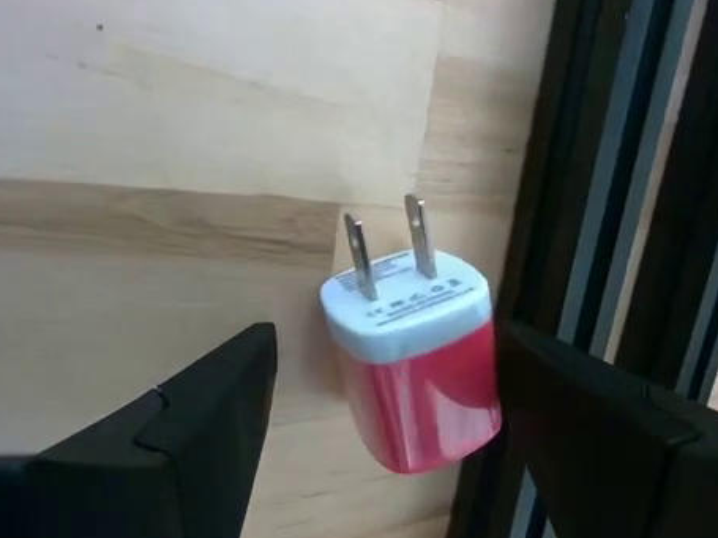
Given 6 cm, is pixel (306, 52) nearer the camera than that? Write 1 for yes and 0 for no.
0
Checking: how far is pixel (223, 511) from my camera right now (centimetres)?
7.5 cm
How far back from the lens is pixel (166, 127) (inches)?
3.5 in
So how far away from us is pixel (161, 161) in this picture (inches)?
3.6 in
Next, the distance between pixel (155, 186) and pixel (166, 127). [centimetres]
1.1 cm
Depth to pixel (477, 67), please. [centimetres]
11.4 cm
